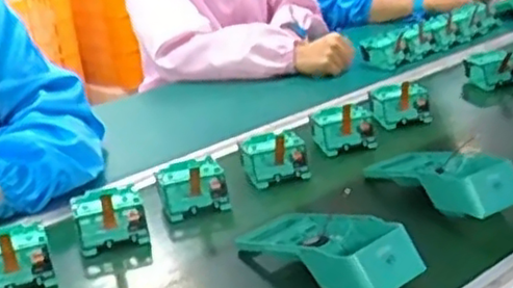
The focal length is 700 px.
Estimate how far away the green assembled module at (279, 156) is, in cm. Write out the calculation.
Endpoints: (241, 163), (306, 149)
Physical size ≈ 8.3 cm
Apparent size = √((306 − 241)² + (163 − 149)²) = 66 px
Depth = focal length × physical size / apparent size = 700 × 8.3 / 66 = 88.0 cm
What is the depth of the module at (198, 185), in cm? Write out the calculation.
Endpoints: (159, 196), (226, 180)
Physical size ≈ 8.0 cm
Apparent size = √((226 − 159)² + (196 − 180)²) = 69 px
Depth = focal length × physical size / apparent size = 700 × 8.0 / 69 = 81.2 cm
